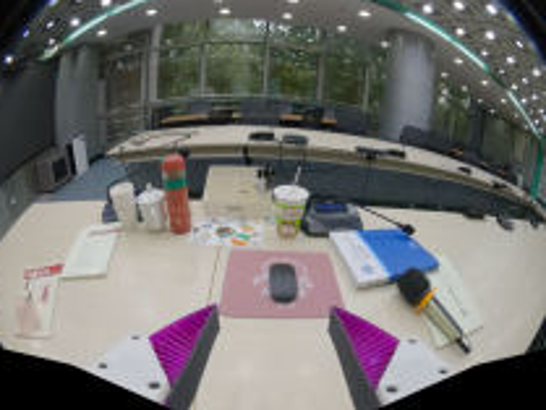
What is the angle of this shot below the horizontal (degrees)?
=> About 28 deg.
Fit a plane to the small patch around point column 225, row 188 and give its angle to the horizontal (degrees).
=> About 48 deg.
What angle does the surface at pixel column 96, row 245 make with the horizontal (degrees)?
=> About 0 deg.
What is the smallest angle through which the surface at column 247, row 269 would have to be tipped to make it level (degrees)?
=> About 1 deg.
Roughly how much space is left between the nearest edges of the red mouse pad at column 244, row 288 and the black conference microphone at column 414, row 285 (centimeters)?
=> About 13.0 cm.
